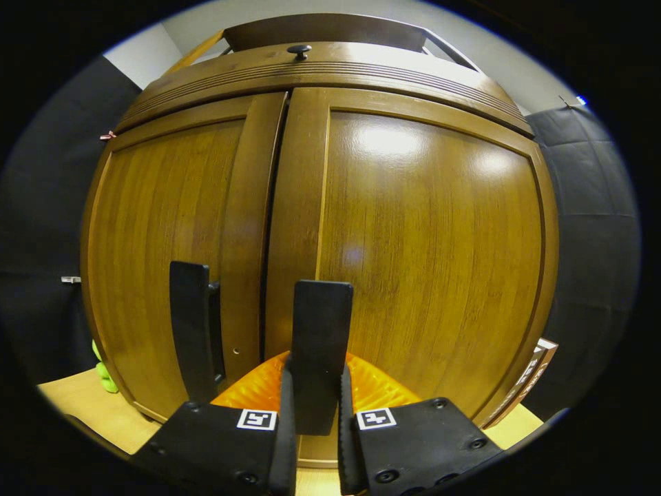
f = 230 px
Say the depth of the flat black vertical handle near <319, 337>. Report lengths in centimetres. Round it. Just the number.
11
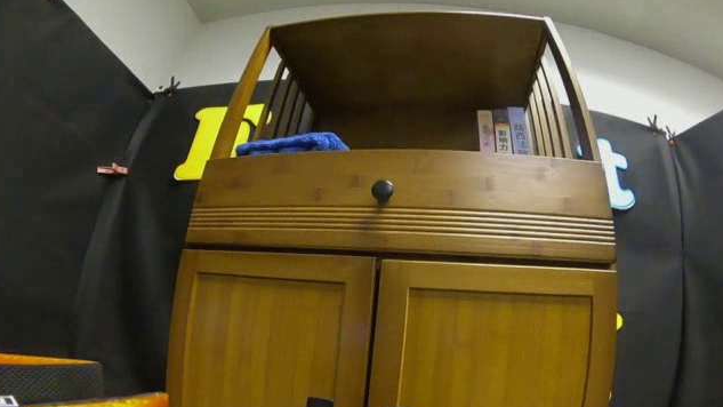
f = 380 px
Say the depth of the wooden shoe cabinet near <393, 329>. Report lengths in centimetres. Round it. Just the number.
36
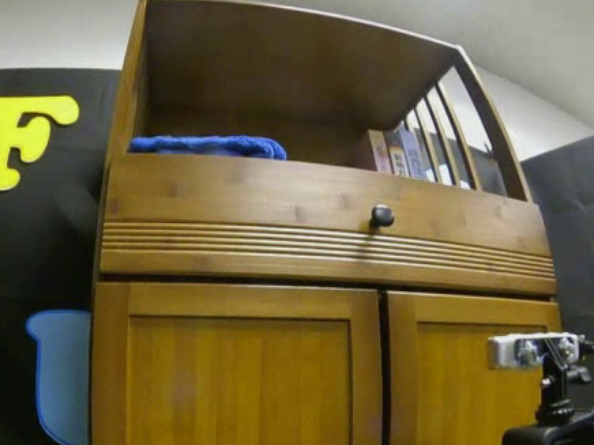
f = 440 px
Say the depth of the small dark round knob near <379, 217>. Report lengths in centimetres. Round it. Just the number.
46
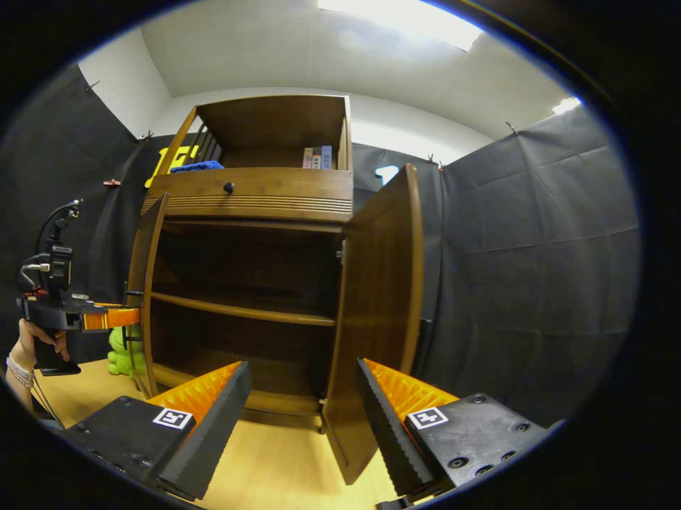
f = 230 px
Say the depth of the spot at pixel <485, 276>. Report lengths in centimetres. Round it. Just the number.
87
